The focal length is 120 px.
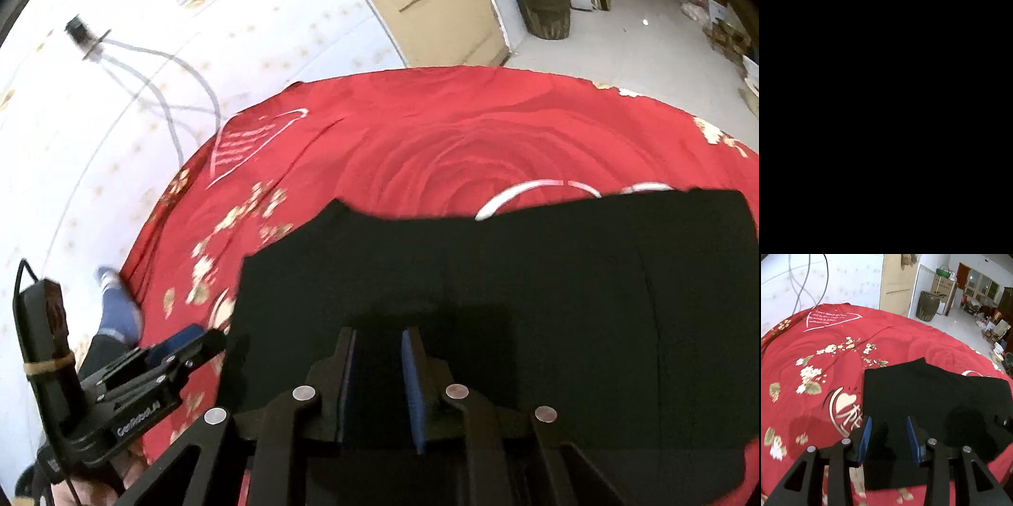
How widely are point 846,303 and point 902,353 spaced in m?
0.477

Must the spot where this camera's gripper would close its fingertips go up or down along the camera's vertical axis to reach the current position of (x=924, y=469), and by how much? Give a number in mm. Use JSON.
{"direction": "down", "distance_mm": 79}

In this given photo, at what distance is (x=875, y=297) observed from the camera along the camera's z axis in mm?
700

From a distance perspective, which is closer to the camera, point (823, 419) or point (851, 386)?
point (823, 419)

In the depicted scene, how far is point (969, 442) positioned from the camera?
0.143 meters

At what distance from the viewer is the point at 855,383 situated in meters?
0.206

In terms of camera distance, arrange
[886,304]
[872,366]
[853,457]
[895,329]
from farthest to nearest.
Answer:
1. [886,304]
2. [895,329]
3. [872,366]
4. [853,457]

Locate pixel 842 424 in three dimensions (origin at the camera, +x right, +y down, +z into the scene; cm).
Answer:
(-6.7, 6.7, 16.2)

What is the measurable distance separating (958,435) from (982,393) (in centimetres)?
13.0

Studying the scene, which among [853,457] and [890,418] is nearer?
[853,457]

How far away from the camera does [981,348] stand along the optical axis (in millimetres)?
1585

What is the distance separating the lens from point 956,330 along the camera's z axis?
5.739ft

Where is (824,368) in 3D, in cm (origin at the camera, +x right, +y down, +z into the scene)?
(-12.6, -2.4, 21.9)

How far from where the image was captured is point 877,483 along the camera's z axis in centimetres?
10.9

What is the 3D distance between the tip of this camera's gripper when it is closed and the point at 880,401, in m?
0.056

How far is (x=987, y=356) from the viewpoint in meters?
1.449

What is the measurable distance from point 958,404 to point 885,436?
14.4 centimetres

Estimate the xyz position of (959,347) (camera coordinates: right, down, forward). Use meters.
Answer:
(0.246, -0.115, 0.343)

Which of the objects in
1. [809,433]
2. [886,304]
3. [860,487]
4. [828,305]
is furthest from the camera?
[886,304]

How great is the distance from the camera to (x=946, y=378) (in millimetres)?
213

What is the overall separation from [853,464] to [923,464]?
44 millimetres

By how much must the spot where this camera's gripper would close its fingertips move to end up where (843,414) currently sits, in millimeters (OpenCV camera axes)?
(-69, 10, 43)

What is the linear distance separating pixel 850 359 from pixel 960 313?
3.883 m

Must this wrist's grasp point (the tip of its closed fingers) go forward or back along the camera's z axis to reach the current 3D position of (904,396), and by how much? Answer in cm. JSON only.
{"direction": "forward", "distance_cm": 6.3}

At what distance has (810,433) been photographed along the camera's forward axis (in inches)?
5.69

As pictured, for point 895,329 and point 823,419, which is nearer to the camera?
point 823,419

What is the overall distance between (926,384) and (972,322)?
3.613m
